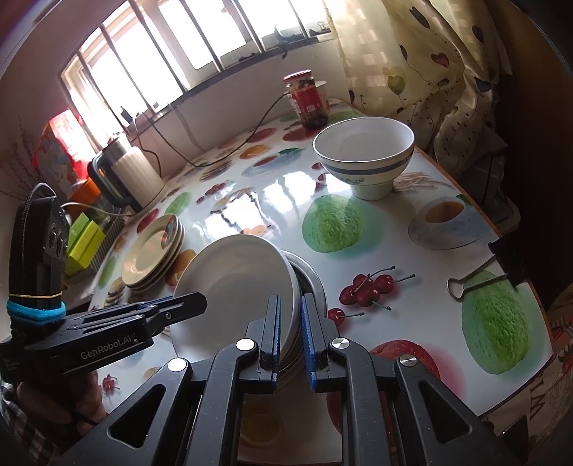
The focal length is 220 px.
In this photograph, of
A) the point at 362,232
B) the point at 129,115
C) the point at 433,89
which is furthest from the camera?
the point at 129,115

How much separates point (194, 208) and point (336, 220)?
0.293 metres

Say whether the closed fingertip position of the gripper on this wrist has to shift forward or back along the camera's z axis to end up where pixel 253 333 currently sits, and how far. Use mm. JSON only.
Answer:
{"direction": "back", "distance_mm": 44}

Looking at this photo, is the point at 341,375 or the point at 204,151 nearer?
the point at 341,375

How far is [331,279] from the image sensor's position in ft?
0.648

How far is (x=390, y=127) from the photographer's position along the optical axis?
0.697 feet

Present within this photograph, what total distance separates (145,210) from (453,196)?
68.8cm

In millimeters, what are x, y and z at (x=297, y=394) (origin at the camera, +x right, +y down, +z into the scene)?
(9, 115, 140)

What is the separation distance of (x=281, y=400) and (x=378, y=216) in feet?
0.658

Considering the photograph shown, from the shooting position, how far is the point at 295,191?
1.005 ft

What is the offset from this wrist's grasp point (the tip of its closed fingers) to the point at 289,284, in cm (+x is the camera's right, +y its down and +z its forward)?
(0.1, -1.0, 1.1)

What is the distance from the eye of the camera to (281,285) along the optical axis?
0.482 ft

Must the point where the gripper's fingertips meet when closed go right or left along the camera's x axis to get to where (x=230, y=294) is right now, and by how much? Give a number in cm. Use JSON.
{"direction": "left", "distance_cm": 4.5}

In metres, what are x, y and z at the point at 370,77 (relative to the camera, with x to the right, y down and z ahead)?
(0.212, -0.418, 0.409)

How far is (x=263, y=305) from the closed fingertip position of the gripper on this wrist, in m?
0.031

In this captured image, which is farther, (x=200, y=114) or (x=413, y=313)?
(x=200, y=114)

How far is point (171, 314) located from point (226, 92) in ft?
2.206

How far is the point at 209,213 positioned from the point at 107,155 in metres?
0.392

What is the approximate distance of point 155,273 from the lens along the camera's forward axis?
0.277 metres

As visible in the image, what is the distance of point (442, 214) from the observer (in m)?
0.187

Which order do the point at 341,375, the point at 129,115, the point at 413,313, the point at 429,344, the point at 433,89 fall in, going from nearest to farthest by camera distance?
the point at 341,375 < the point at 429,344 < the point at 413,313 < the point at 433,89 < the point at 129,115

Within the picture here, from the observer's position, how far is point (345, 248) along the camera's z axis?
0.213 metres

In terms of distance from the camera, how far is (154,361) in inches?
8.10

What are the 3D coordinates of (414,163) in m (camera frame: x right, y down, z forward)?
(0.173, -0.108, 0.247)

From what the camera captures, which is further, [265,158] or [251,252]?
[265,158]

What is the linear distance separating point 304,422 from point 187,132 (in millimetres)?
795

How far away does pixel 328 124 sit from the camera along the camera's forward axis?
43.5 cm
